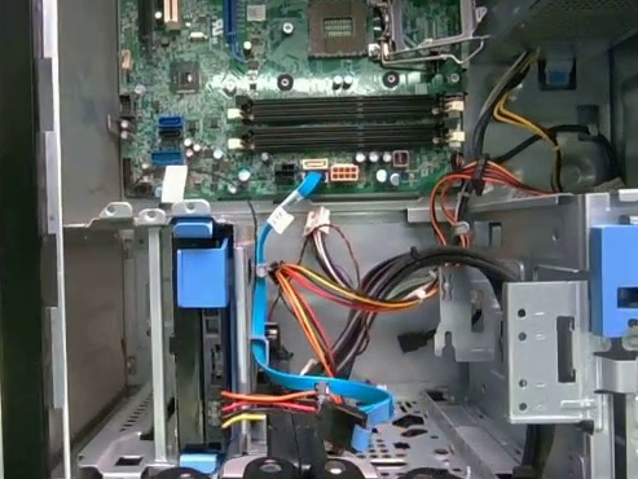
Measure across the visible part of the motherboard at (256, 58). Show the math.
Actual size ≈ 24.2 cm
Edge pixels: (121, 58), (465, 58)
Size in pixels = 465 - 121 = 344 px
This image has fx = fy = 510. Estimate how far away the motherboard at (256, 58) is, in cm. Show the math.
Distance = focal length × actual size / size in pixels = 510 × 24.2 / 344 = 35.9 cm
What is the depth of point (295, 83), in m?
0.366
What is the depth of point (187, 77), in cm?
36.8
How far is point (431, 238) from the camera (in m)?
0.373
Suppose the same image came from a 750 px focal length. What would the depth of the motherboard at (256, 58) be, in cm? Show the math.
Distance = focal length × actual size / size in pixels = 750 × 24.2 / 344 = 52.8 cm
